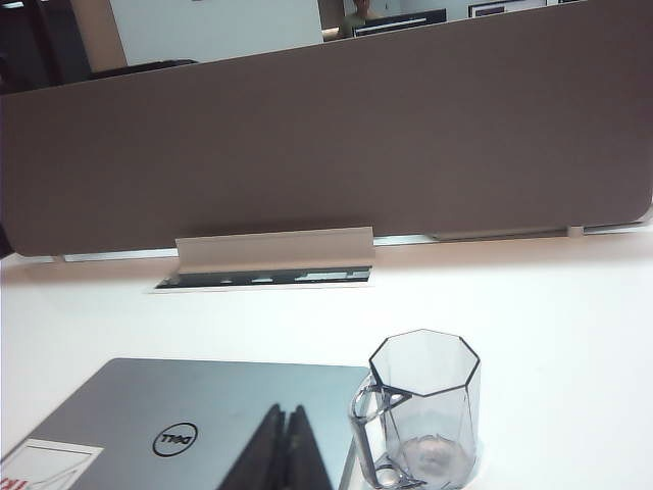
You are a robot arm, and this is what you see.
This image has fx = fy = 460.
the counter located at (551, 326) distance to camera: 20.9 inches.
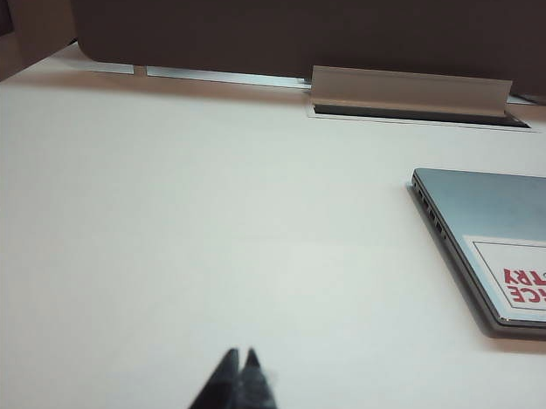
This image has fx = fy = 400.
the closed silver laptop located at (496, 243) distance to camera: 13.6 inches.
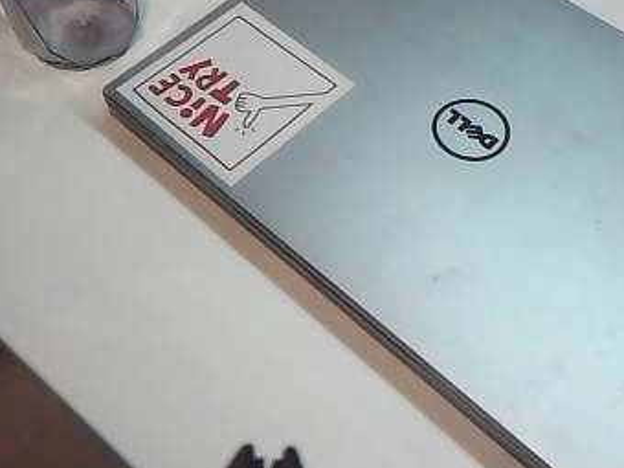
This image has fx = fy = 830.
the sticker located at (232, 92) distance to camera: 17.3 inches.
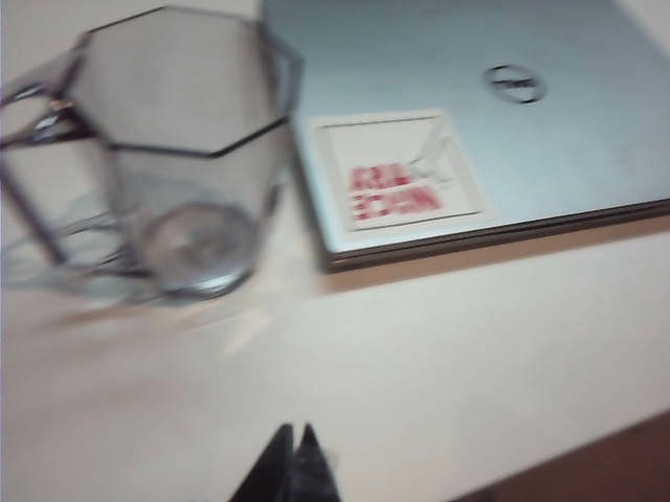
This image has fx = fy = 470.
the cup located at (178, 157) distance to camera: 5.8 inches.
